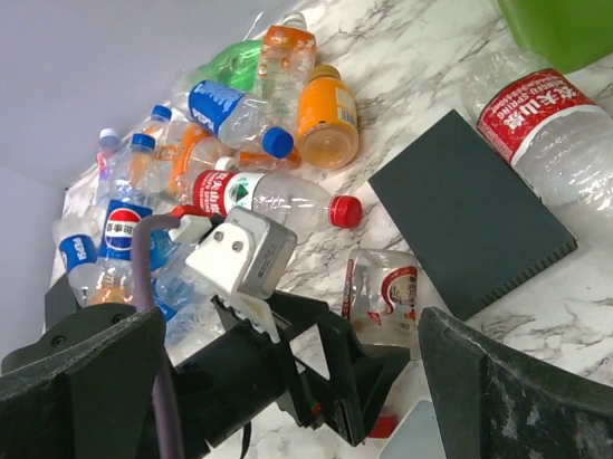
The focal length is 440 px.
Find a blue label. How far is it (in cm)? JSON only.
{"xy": [211, 99], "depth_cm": 51.9}
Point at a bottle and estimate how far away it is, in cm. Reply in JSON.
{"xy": [328, 136], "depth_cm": 43.6}
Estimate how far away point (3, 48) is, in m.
0.668
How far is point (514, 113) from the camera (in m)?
0.317
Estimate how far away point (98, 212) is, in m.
0.813
